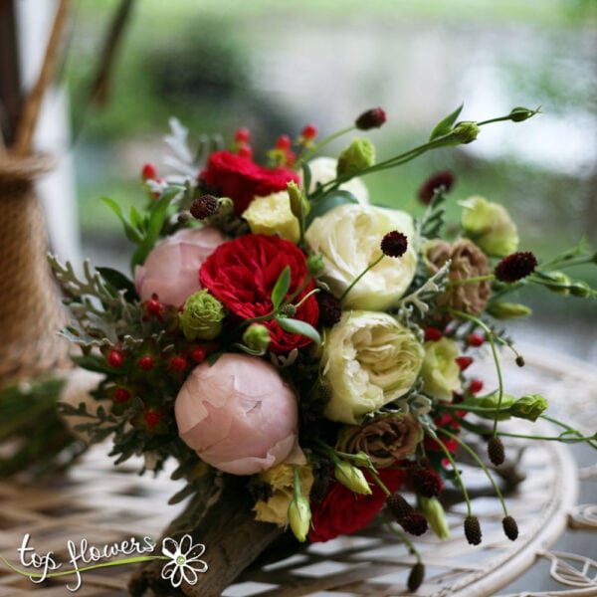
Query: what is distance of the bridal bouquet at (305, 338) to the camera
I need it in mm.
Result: about 712 millimetres
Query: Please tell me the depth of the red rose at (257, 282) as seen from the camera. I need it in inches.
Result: about 28.0 inches
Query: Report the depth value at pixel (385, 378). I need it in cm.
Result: about 72.4 centimetres
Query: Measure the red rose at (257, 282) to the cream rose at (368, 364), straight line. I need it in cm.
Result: about 8.8 centimetres
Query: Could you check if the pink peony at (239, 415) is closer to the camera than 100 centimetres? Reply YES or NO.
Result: YES
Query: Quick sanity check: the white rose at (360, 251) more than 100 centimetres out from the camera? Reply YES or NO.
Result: NO
